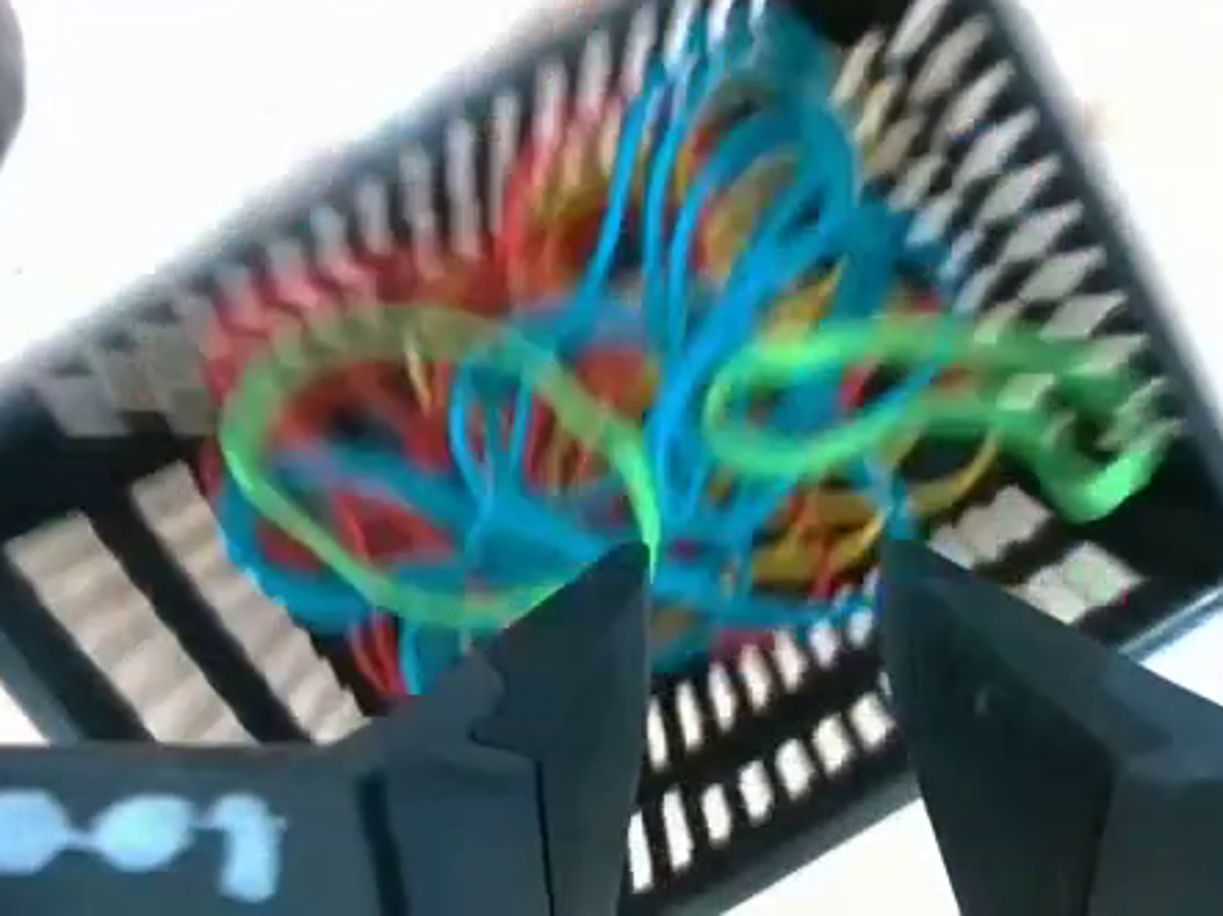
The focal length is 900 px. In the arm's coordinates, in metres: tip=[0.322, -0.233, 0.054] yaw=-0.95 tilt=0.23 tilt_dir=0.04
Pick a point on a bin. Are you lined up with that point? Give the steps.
Bin: at (632, 444)
Where the gripper would land: (722, 504)
Error right in the picture ≈ -0.015 m
Error up in the picture ≈ 0.010 m
Picture right, in the arm's axes = (cos(yaw), sin(yaw)) = (cos(-0.95), sin(-0.95)) = (0.582, -0.813)
Picture up, in the arm's axes = (-sin(yaw), cos(yaw)) = (0.813, 0.582)
Move = error right · picture right + error up · picture up = -0.015 · (0.582, -0.813) + 0.010 · (0.813, 0.582) = (-0.001, 0.018) m
New position = tip + move = (0.322, -0.233) + (-0.001, 0.018) = (0.321, -0.215) m
Length of the move = √((-0.001)² + 0.018²) = 0.018 m
Lined up (within 0.02 m)? 0.018 < 0.02, so yes
